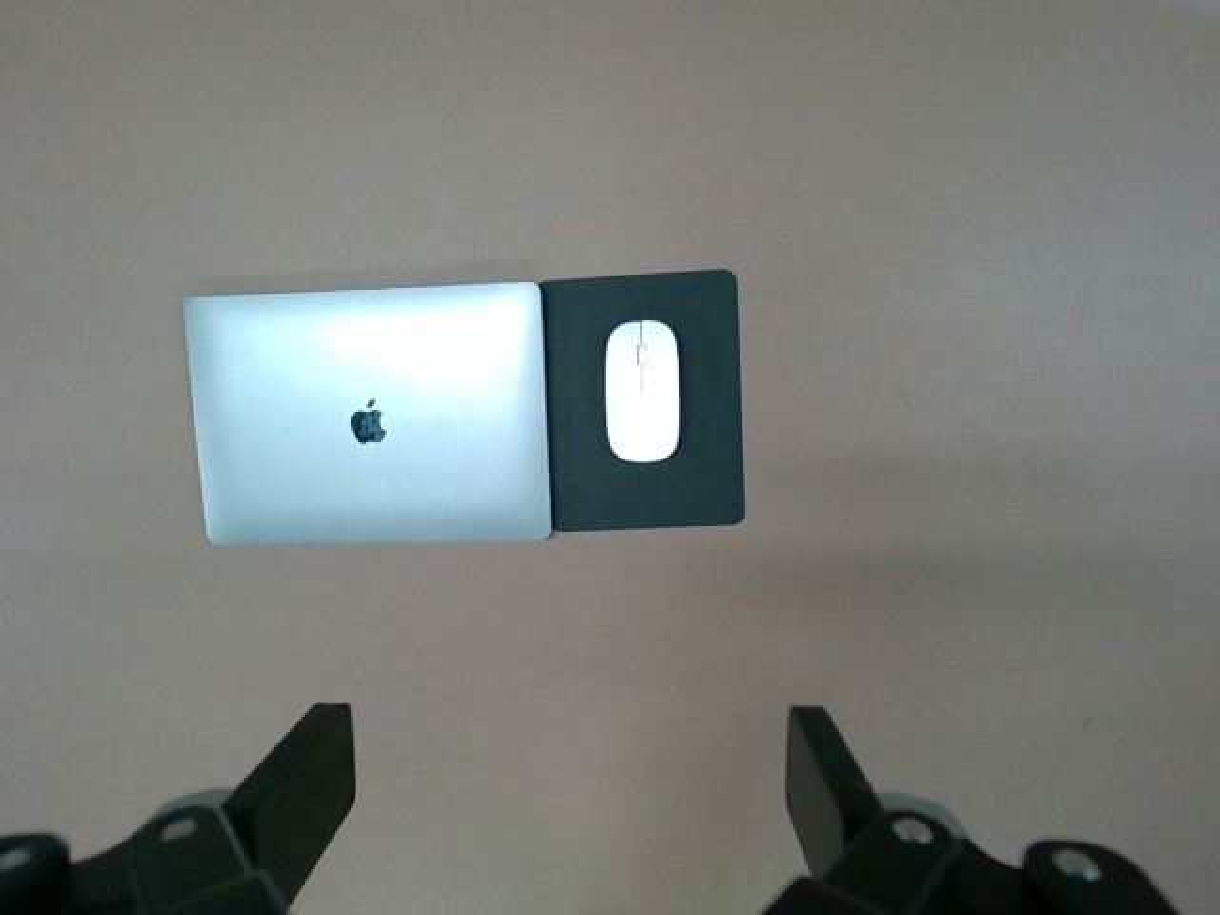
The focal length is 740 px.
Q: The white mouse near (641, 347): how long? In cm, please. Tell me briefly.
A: The estimate for the length of the white mouse near (641, 347) is 11.4 cm.
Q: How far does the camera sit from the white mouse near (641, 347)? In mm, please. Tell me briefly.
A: The white mouse near (641, 347) lies at roughly 590 mm from the camera.
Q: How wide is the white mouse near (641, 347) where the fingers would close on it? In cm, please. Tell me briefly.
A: The true width of the white mouse near (641, 347) is 5.8 cm.
